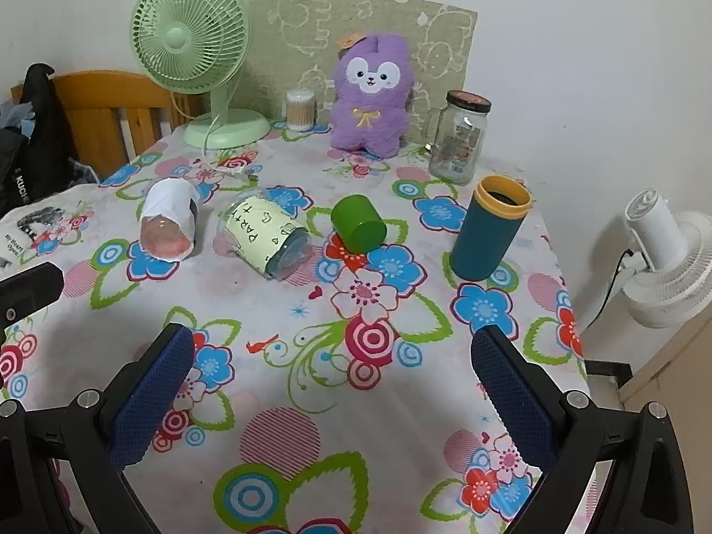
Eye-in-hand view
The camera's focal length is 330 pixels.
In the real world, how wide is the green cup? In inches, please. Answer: About 1.9 in.
